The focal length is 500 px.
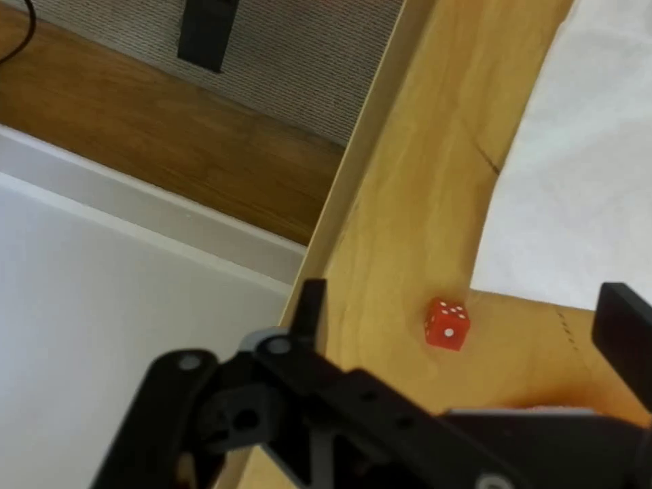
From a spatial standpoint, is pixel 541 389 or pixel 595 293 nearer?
pixel 595 293

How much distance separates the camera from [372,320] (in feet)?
0.731

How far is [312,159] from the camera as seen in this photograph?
992mm

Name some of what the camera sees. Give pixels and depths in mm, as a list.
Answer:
- bench (414, 210): 204 mm
- red die (447, 325): 206 mm
- white serviette (642, 177): 187 mm

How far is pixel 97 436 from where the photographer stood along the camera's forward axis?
26.89 inches

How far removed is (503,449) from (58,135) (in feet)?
3.715

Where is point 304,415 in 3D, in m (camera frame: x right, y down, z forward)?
(-0.004, 0.033, 0.097)

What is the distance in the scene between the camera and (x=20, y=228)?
835 mm

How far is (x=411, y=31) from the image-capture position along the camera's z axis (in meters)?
0.195

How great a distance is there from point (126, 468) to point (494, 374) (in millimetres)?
183

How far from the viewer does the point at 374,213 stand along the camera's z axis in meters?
0.206

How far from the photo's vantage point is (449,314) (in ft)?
0.681

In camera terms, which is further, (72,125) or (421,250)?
(72,125)

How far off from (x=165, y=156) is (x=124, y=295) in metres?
0.337

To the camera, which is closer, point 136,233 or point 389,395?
point 389,395

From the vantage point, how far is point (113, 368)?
73.9cm

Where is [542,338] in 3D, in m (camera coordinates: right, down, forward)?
(0.098, 0.042, 0.217)

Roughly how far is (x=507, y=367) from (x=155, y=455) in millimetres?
180
